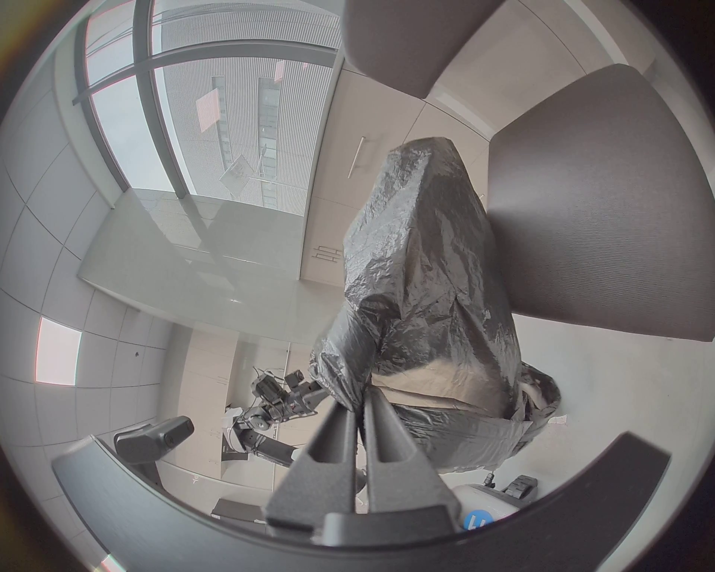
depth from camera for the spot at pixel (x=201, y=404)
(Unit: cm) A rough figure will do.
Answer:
176
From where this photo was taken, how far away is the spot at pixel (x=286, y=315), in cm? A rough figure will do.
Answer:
124
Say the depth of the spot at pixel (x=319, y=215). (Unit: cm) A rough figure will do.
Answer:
79
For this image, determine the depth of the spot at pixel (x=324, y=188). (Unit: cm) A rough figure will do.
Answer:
65
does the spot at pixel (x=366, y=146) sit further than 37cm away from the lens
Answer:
Yes
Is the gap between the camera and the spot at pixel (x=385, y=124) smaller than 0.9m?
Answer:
Yes
